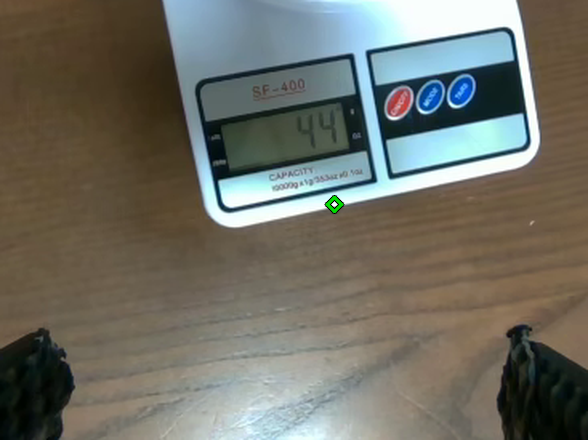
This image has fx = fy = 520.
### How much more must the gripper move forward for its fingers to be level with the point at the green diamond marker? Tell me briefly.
124 millimeters forward.

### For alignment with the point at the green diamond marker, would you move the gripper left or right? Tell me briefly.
Right, no doubt.

